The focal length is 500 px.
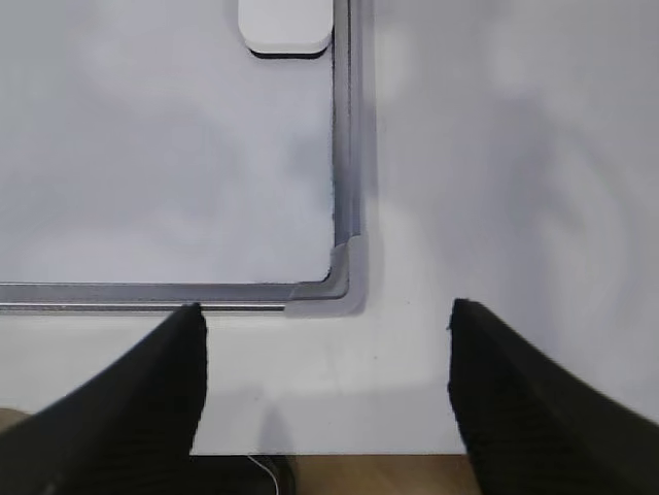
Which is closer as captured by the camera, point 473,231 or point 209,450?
point 209,450

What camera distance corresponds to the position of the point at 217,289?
303 millimetres

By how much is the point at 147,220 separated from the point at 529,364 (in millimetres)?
275

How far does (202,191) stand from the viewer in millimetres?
324

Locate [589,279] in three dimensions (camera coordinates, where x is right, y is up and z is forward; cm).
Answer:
(16.1, -3.2, 31.9)

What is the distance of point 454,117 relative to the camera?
13.70 inches

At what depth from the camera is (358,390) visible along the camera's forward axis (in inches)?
11.76

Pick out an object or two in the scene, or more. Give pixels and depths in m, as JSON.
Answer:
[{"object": "eraser", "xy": [285, 26], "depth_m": 0.327}]

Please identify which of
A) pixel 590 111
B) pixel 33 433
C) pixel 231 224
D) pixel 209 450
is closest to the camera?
pixel 33 433

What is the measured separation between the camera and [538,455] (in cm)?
7.7

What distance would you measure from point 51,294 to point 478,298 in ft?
0.837

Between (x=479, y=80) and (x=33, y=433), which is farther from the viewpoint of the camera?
(x=479, y=80)

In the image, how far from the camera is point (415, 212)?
1.080 ft

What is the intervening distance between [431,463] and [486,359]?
225 millimetres

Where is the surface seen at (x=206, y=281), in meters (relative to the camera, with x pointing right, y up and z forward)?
(-0.076, -0.032, 0.307)

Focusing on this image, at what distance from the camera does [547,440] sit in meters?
0.074

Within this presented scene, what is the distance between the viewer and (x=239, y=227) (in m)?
0.317

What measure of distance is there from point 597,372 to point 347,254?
0.540 ft
